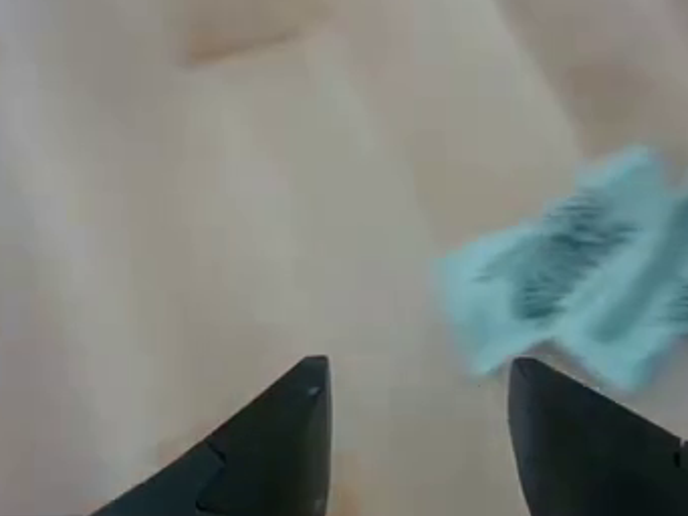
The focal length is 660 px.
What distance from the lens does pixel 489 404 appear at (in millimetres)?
158

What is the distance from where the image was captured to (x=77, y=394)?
0.164 meters

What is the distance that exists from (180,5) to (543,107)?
0.109 m

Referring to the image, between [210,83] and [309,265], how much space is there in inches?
2.38

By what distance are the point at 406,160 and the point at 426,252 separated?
0.026 metres

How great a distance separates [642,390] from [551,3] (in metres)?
0.110

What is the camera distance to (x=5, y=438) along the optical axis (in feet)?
0.533

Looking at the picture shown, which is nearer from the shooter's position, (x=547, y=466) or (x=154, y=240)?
(x=547, y=466)

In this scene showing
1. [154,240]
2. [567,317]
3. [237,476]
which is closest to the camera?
[237,476]

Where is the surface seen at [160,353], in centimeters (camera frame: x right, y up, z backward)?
(-4.6, -2.4, -16.6)

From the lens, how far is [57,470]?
0.523 feet

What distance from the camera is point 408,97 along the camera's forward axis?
181 millimetres

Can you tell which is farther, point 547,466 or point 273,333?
point 273,333

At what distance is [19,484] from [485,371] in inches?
4.59

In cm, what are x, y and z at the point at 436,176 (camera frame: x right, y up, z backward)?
(2.5, 2.2, -17.4)

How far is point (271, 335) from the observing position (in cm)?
16.6

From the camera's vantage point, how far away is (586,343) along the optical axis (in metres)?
0.150

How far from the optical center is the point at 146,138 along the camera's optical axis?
0.599 feet

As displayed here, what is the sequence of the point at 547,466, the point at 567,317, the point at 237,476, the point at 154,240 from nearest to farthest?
the point at 237,476 < the point at 547,466 < the point at 567,317 < the point at 154,240

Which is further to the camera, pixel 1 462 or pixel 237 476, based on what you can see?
pixel 1 462

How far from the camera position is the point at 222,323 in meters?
0.167

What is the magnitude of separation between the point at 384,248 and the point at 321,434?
3.41 inches

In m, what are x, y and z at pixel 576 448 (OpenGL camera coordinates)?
(0.028, -0.023, -0.078)
